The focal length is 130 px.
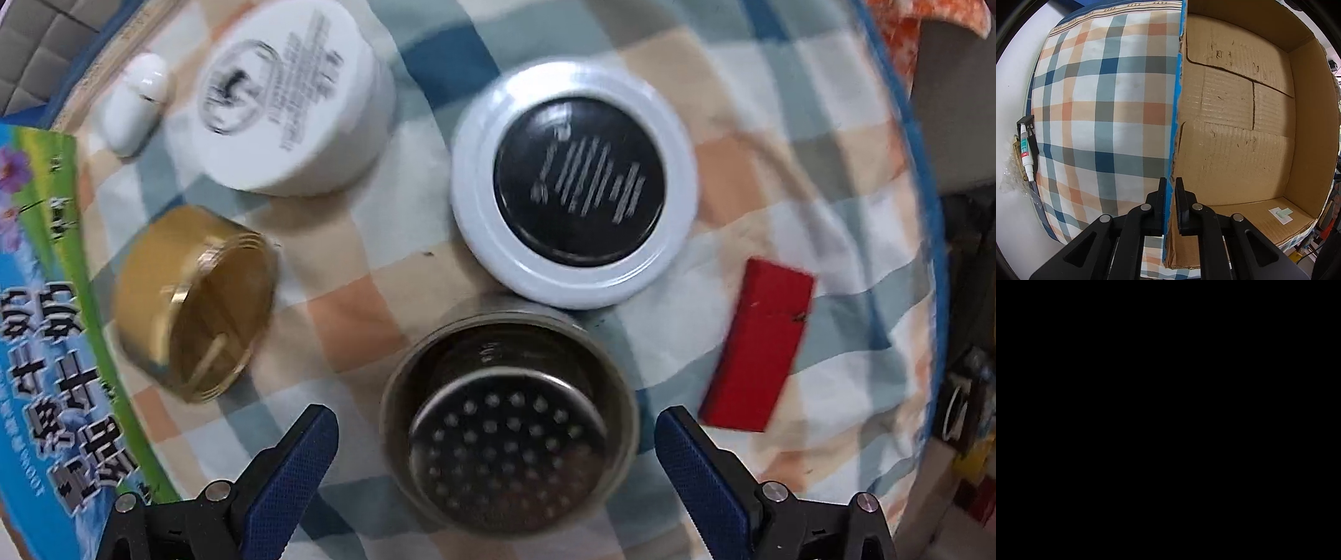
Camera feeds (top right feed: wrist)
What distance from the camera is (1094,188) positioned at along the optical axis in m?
0.184

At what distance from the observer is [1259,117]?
6.86 inches

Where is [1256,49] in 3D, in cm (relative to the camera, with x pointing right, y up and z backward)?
(16.1, 17.8, -15.5)

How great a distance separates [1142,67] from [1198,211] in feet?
0.616

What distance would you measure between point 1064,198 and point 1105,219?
0.226 m

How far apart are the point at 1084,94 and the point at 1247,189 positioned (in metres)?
0.306

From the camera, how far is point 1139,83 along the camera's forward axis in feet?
0.552

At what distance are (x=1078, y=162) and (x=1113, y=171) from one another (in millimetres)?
66

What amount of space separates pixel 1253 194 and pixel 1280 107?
0.165 m

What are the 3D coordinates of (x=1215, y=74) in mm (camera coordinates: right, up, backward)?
(68, 104, -164)

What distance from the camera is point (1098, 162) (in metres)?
0.180

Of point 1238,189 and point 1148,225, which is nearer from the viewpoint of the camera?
point 1148,225

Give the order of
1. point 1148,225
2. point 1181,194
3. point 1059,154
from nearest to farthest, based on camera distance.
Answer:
point 1148,225, point 1181,194, point 1059,154

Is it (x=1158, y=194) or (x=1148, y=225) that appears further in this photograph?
(x=1158, y=194)

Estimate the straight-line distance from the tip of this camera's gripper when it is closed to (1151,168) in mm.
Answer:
59

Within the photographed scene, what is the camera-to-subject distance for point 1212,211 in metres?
0.072

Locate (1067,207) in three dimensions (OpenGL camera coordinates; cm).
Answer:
(-21.0, -12.8, -19.1)

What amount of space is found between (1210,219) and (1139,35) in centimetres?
25.0

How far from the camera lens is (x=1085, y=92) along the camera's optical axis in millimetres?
165

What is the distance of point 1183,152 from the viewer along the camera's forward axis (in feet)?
0.571

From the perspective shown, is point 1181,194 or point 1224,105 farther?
point 1224,105

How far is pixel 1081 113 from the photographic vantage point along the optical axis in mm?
169

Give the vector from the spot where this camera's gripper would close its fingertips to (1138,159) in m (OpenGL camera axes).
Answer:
(-0.043, 0.015, -0.051)

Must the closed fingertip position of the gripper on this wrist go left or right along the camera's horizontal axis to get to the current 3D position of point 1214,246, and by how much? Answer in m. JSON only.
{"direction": "right", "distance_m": 0.021}

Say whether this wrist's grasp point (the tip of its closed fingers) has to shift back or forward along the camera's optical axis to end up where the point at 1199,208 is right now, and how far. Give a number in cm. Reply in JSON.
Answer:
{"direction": "back", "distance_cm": 5.5}

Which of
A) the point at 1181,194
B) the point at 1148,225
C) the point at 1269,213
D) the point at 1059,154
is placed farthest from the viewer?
the point at 1059,154

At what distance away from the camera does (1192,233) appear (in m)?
0.065
